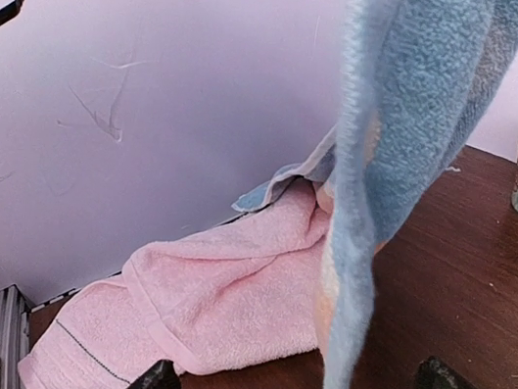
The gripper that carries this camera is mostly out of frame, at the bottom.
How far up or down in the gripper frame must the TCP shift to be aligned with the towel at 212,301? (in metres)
down: 0.10
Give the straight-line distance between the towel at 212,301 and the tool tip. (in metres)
0.20
